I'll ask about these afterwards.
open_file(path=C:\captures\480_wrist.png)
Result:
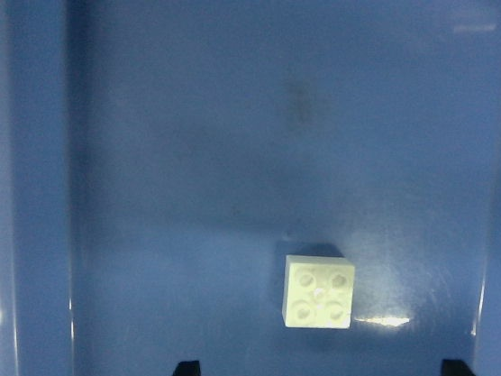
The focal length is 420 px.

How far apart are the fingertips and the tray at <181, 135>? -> Around 5.8 inches to the tray at <181, 135>.
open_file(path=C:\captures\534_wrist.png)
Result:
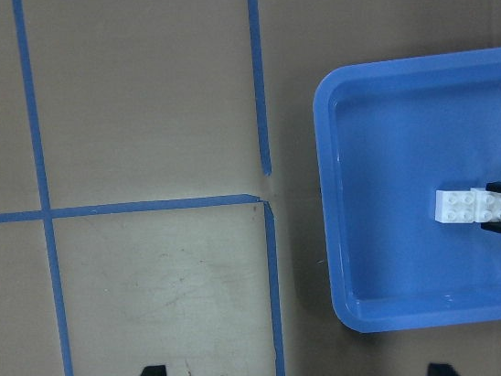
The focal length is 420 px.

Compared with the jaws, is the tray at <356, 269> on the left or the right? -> The tray at <356, 269>? right.
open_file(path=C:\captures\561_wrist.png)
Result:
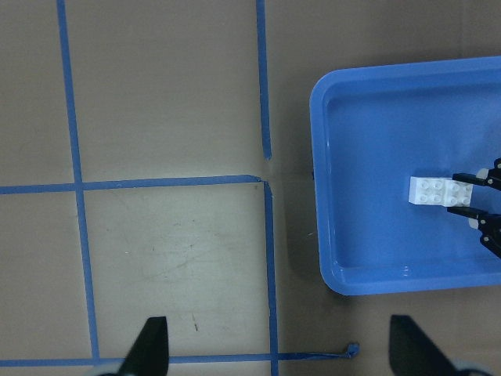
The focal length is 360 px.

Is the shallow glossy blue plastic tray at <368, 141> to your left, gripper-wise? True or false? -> false
